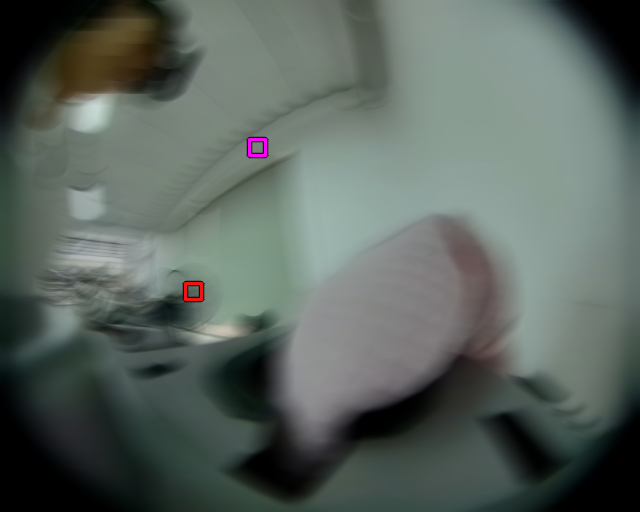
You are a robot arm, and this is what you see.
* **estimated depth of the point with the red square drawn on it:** 5 feet
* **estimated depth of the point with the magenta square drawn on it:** 4 feet
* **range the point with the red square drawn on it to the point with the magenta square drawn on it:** 6 feet
